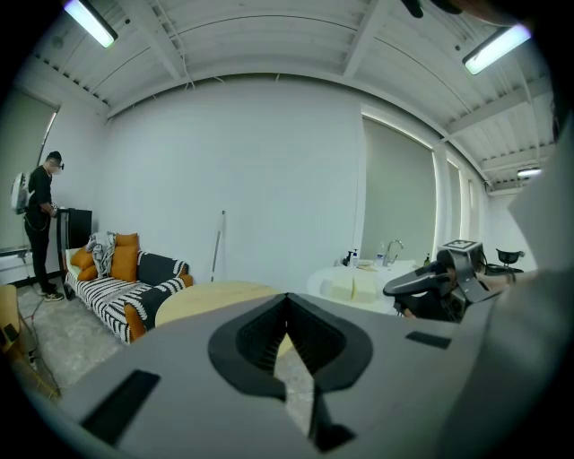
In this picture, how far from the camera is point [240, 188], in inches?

42.2

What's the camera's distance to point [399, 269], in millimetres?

1022

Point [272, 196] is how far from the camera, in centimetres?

108.6

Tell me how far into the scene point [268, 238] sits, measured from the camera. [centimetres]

109.9

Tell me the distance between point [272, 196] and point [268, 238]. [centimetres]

34.1

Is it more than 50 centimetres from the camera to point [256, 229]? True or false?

True.

